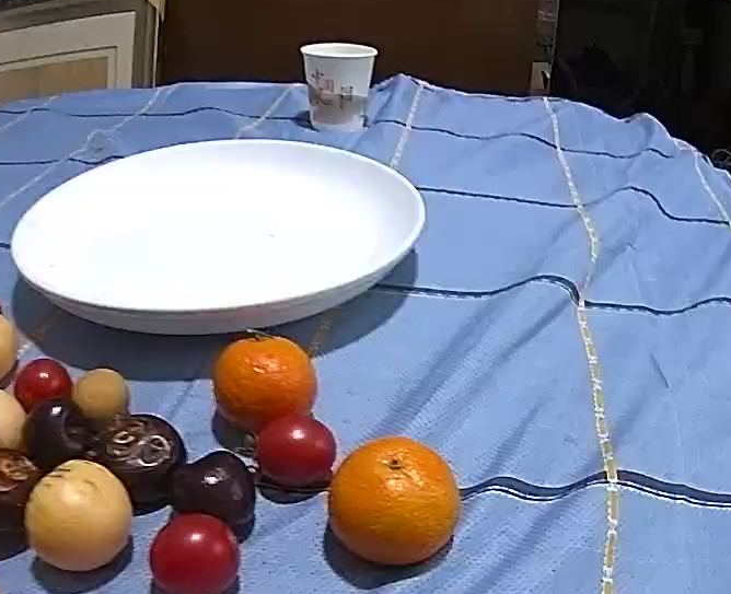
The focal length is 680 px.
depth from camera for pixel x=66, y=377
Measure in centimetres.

Around 28.8cm.

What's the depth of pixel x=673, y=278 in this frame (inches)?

The depth is 17.2in.

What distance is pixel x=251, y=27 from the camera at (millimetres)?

Somewhere near 1425mm.

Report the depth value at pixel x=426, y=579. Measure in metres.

Looks like 0.225m.

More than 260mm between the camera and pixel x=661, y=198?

Yes.

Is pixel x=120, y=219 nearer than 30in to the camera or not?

Yes.

